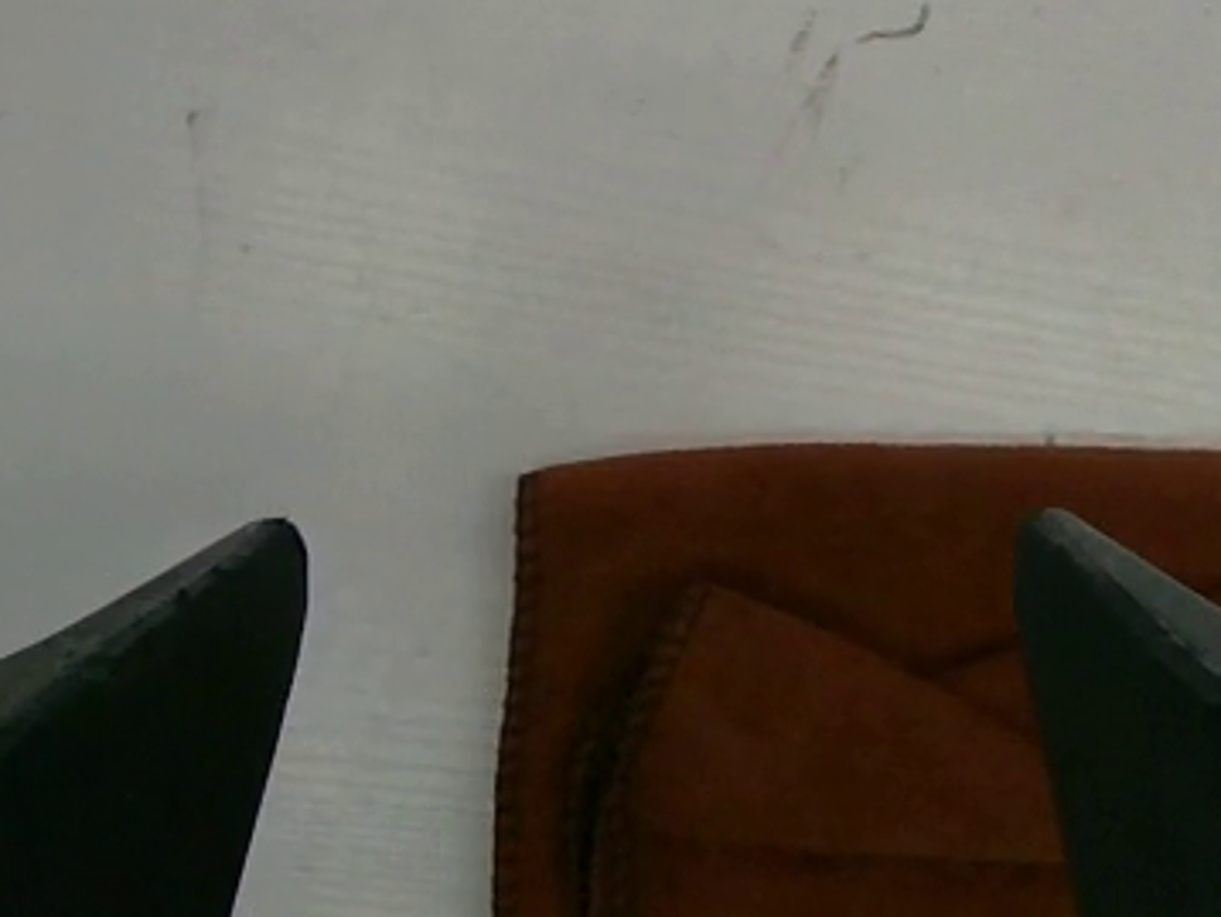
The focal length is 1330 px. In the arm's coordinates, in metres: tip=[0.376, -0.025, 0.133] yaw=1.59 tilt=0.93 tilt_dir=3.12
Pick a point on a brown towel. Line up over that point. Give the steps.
Brown towel: pixel (786, 898)
Spot straight below the gripper: (658, 491)
Offset right in the image ≈ 0.024 m
Offset up in the image ≈ -0.078 m
Image right, in the arm's axes = (cos(yaw), sin(yaw)) = (cos(1.59), sin(1.59)) = (-0.019, 1.000)
Image up, in the arm's axes = (-sin(yaw), cos(yaw)) = (-1.000, -0.019)
Move = offset right * image right + offset up * image up = 0.024 * (-0.019, 1.000) + (-0.078) * (-1.000, -0.019) = (0.078, 0.025) m
Target = tip + move = (0.376, -0.025) + (0.078, 0.025) = (0.454, 0.000) m
Distance to move = sqrt(0.078^2 + 0.025^2) = 0.082 m
Lined up to begin with (within 0.02 m)? 0.082 >= 0.02, so no
